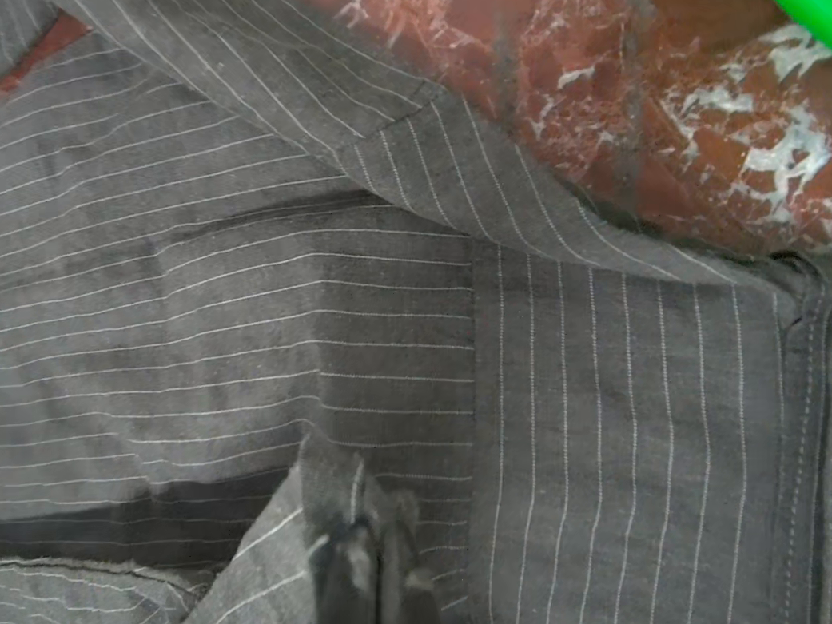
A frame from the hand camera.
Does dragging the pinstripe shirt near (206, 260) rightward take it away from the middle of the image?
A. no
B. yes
A. no
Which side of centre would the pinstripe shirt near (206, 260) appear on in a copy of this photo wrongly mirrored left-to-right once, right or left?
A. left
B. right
B. right
